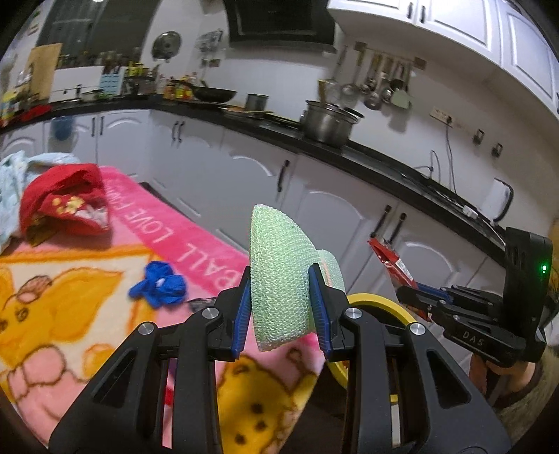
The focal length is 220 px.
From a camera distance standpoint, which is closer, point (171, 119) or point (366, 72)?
point (366, 72)

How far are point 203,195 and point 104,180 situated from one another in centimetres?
65.3

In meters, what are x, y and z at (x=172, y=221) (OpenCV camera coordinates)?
(-0.227, 0.000, 0.419)

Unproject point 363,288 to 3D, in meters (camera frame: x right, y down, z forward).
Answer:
(0.326, 0.256, 0.760)

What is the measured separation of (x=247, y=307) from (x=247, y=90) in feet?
5.46

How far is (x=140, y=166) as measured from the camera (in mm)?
1374

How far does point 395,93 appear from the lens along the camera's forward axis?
0.85 meters

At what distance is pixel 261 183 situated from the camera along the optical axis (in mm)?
877

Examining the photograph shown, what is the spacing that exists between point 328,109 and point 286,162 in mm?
288

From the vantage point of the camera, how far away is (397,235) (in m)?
0.64

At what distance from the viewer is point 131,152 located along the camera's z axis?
1243 millimetres

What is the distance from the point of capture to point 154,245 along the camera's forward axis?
341 millimetres

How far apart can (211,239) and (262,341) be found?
0.34 meters

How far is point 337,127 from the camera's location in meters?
0.82

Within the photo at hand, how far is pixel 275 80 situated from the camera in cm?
126.0

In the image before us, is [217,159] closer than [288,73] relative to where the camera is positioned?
Yes
